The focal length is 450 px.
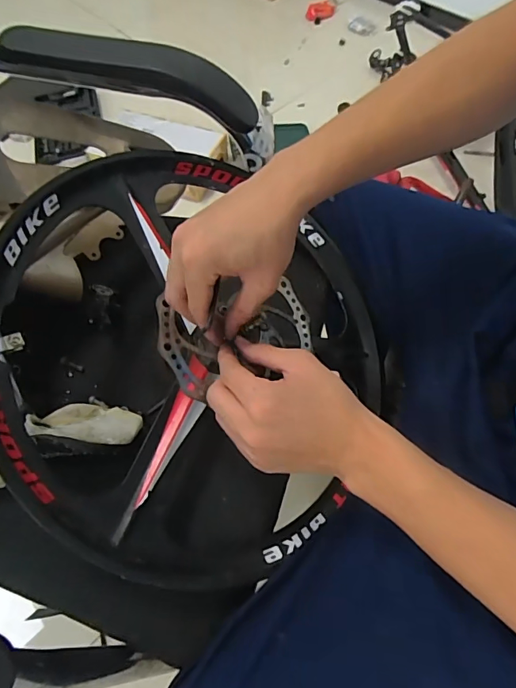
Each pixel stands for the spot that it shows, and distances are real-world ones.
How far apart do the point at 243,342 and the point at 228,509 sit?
0.523 feet

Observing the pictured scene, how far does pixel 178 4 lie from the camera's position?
1.719 metres

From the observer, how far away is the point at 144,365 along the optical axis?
0.510 meters

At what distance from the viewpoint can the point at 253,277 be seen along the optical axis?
0.326 meters

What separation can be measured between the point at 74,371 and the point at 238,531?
25.2cm

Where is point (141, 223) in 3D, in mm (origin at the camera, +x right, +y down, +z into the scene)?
(-114, -117, 431)

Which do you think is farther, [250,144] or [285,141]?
[285,141]

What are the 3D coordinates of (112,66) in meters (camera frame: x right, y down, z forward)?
(-0.144, -0.274, 0.433)

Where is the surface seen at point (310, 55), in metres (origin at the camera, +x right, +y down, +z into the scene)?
(0.185, -1.018, 1.566)

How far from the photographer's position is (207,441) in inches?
16.91

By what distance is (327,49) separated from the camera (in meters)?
1.572

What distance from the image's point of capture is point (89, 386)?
0.492 metres

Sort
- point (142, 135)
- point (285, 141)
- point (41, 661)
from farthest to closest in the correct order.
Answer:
point (285, 141) > point (142, 135) > point (41, 661)

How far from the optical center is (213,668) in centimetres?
33.9

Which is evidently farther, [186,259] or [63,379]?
[63,379]

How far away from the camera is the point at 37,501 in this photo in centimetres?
31.6

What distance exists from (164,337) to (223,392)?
7.1 cm

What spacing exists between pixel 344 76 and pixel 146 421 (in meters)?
1.507

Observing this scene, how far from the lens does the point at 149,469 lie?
0.373 meters

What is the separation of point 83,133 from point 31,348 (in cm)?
24.9

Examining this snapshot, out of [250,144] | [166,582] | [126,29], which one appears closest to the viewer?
[166,582]

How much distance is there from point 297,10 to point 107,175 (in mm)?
1707

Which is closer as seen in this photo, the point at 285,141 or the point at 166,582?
the point at 166,582
